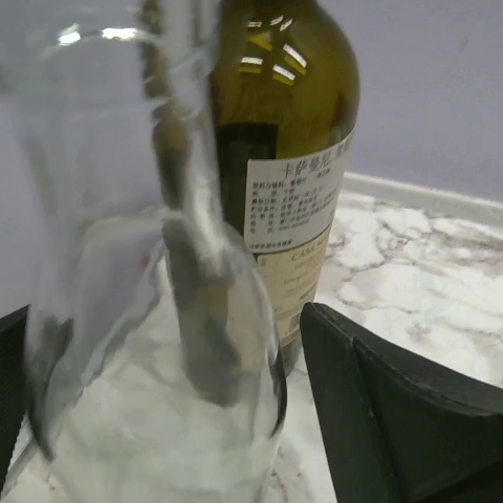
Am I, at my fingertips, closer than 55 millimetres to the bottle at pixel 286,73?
No.
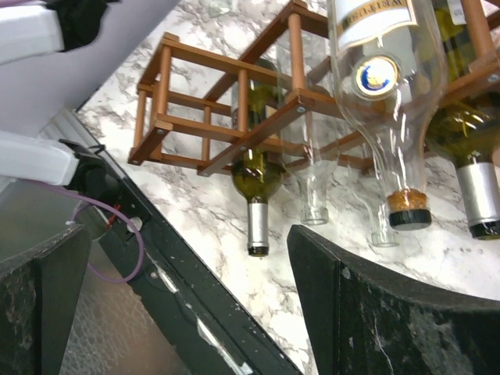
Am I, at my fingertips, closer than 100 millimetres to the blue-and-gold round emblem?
No.
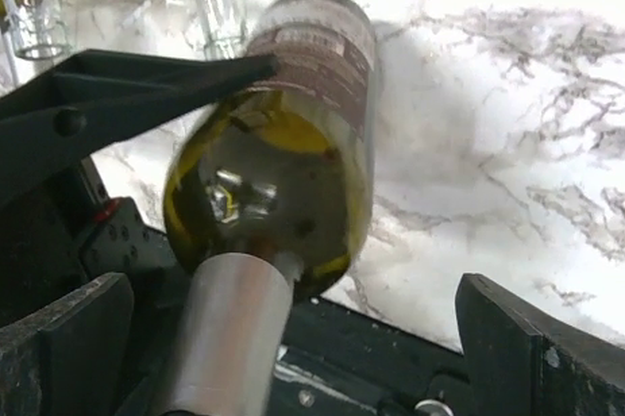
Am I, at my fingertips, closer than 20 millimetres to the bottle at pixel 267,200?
No.
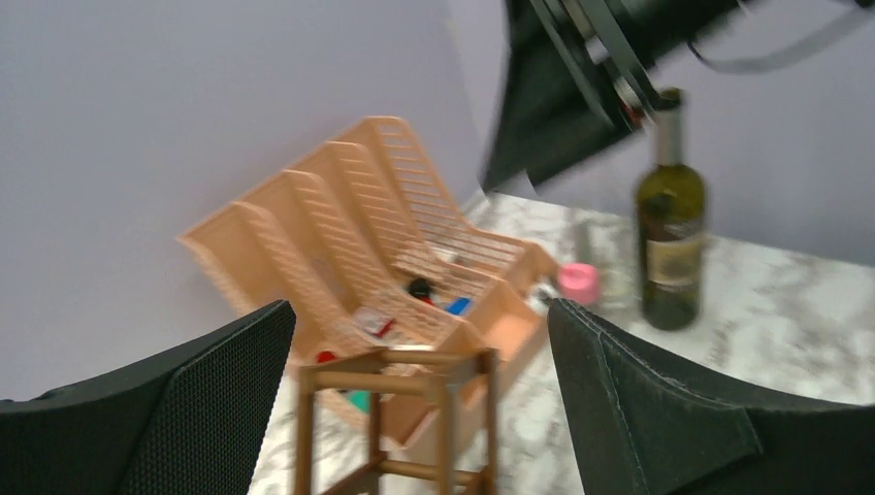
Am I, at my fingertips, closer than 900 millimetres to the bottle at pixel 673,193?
Yes.
